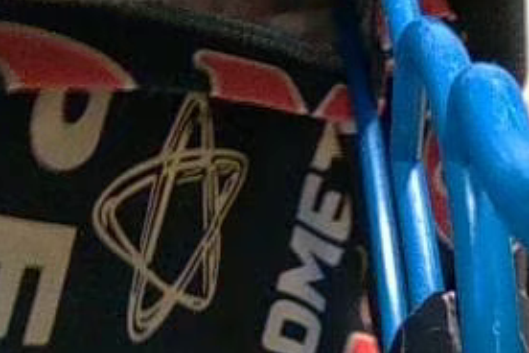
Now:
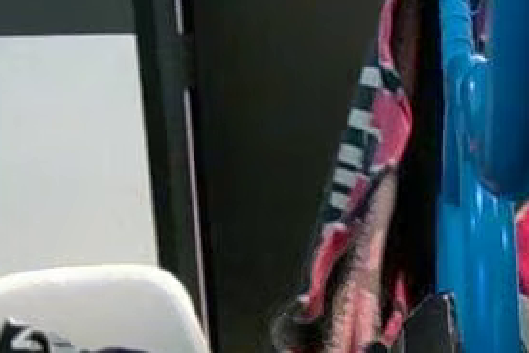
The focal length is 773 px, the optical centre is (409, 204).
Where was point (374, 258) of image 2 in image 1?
moved
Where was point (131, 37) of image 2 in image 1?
out of view
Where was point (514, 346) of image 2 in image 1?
on the gripper
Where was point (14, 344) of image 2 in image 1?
out of view
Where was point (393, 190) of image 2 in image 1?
moved
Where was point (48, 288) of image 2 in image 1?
out of view
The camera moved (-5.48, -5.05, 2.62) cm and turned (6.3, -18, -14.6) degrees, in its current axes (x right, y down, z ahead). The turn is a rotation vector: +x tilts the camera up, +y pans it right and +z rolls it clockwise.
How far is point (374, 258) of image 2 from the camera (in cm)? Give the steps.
Match in image 1: it moved, so can't triangulate
Depth by eye ≈ 14.0 cm
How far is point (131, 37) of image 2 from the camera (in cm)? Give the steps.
Match in image 1: out of view, so can't triangulate
Depth by eye ≈ 112.5 cm
